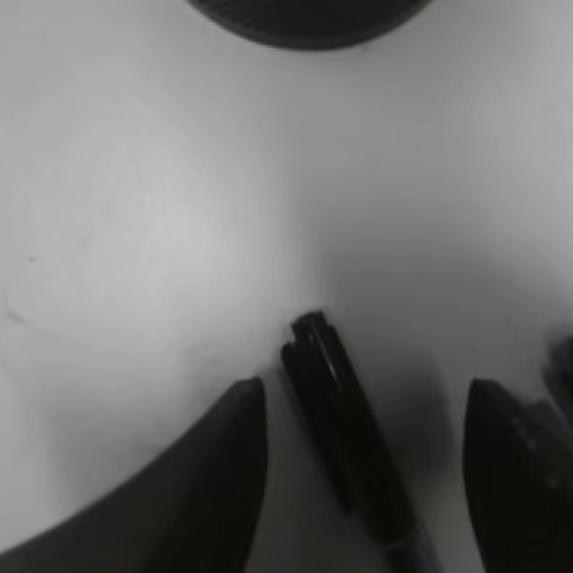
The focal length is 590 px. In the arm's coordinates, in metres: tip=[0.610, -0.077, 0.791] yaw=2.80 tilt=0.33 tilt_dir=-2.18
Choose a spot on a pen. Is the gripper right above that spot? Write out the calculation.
Pen: at (349, 454)
Where the gripper would land: (360, 420)
Gap right in the picture ≈ -0.002 m
Gap up in the picture ≈ -0.007 m
Picture right, in the arm's axes = (cos(yaw), sin(yaw)) = (cos(2.80), sin(2.80)) = (-0.942, 0.335)
Picture up, in the arm's axes = (-sin(yaw), cos(yaw)) = (-0.335, -0.942)
Move = gap right · picture right + gap up · picture up = -0.002 · (-0.942, 0.335) + (-0.007) · (-0.335, -0.942) = (0.004, 0.006) m
Goal = tip + move = (0.610, -0.077) + (0.004, 0.006) = (0.614, -0.071) m
Distance to move = √(0.004² + 0.006²) = 0.007 m
Lined up (within 0.02 m)? 0.007 < 0.02, so yes
